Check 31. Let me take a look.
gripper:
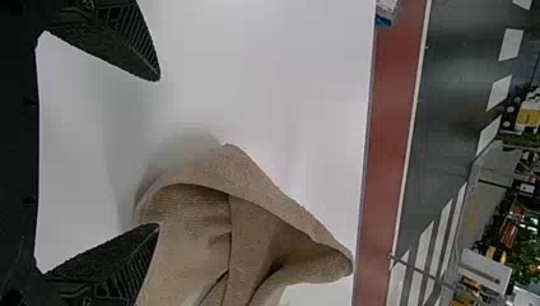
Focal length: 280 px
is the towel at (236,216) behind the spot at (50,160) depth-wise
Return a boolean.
true
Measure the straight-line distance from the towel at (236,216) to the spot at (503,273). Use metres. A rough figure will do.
8.0 meters
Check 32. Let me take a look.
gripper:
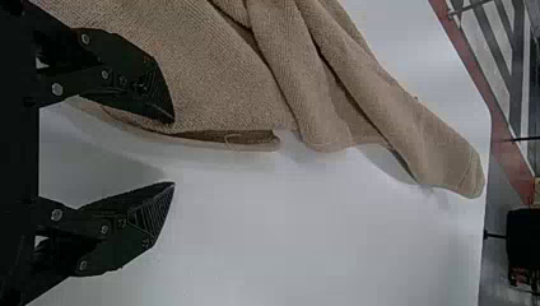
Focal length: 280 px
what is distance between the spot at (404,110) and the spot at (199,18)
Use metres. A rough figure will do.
0.3 meters
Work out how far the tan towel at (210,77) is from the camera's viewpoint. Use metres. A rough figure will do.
0.2 meters
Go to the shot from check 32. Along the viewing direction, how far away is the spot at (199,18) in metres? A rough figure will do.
0.2 meters
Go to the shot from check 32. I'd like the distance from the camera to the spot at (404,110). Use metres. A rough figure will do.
0.4 meters
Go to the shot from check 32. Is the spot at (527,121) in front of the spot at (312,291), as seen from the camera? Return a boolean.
false
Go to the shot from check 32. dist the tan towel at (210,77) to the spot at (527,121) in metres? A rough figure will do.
7.3 meters
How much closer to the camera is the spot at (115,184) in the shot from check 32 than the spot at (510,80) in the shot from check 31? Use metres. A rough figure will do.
6.3 meters
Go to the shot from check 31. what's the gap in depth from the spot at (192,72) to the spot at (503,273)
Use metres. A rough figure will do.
5.6 meters
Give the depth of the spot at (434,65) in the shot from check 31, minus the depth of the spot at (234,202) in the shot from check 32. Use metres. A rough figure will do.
2.7 meters
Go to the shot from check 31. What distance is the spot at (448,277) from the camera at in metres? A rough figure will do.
6.5 meters
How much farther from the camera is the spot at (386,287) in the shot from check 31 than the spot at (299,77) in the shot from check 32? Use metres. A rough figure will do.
3.3 meters
